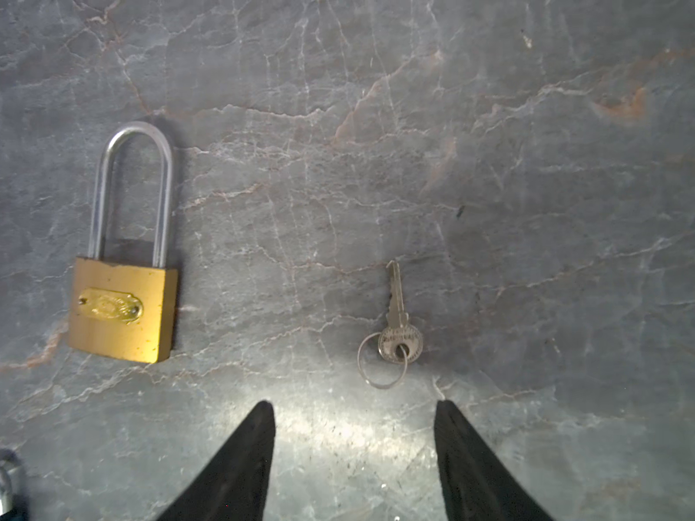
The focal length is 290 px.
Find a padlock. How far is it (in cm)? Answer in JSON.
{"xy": [122, 313], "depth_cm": 14.7}
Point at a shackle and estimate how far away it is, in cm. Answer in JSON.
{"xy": [137, 127], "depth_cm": 15.8}
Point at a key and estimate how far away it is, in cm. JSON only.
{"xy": [400, 337], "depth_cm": 13.7}
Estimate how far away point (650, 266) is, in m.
0.119
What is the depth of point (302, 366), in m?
0.145
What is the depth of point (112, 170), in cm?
16.8
